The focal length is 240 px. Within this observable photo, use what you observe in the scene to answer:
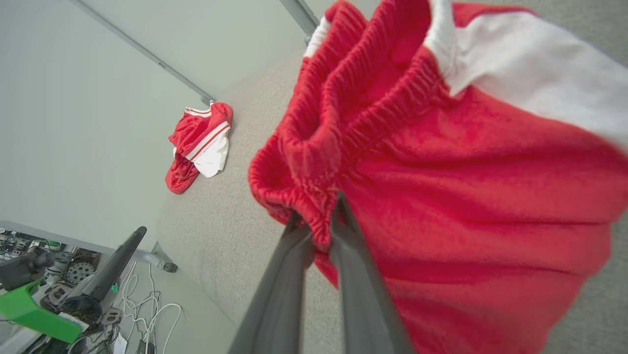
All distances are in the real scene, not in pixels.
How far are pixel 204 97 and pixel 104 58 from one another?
451mm

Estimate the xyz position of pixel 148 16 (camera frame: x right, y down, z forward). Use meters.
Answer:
(-0.617, -0.597, 0.879)

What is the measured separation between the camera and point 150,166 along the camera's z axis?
1.162 metres

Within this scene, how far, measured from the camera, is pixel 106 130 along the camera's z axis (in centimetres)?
102.4

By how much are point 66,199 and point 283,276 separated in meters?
1.326

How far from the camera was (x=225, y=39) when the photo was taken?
0.885m

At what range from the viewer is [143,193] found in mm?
1148

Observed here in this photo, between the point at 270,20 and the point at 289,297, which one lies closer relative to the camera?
the point at 289,297

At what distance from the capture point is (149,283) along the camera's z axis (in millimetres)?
1224

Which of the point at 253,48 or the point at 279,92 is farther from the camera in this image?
the point at 253,48

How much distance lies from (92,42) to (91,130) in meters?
0.359

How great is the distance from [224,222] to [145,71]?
3.801 ft

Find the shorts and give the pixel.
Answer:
(466, 196)

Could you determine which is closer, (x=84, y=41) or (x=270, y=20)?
(x=270, y=20)

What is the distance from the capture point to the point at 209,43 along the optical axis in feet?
3.043

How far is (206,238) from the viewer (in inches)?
14.43

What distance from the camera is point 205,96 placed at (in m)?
1.338

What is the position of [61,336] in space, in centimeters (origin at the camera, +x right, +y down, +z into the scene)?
(-24.0, 15.2, 21.4)
